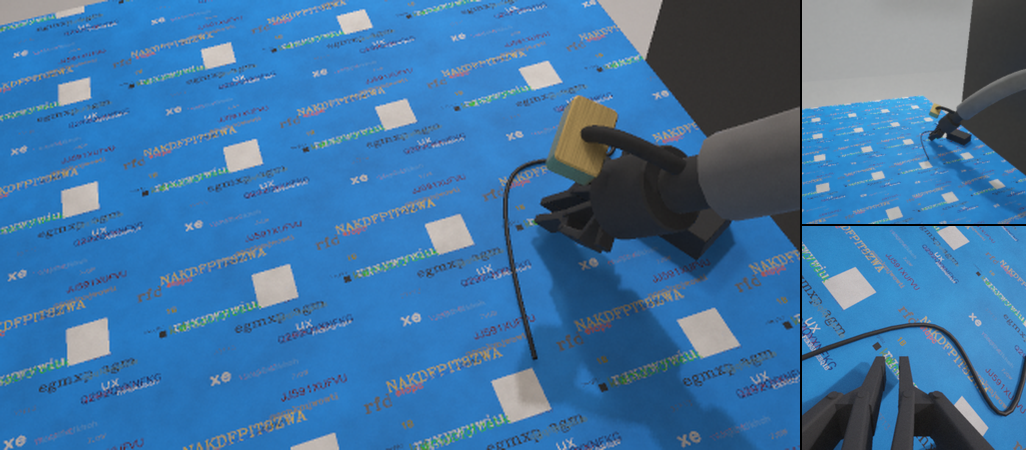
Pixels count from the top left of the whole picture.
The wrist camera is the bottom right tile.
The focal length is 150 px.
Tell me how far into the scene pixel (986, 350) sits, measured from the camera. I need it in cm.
17.6 centimeters
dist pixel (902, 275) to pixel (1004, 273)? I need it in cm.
16.3 centimeters
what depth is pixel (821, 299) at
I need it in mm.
137 millimeters
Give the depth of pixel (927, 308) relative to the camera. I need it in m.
0.171 meters
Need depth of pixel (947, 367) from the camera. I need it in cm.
15.5 centimeters
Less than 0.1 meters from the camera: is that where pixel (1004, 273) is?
no
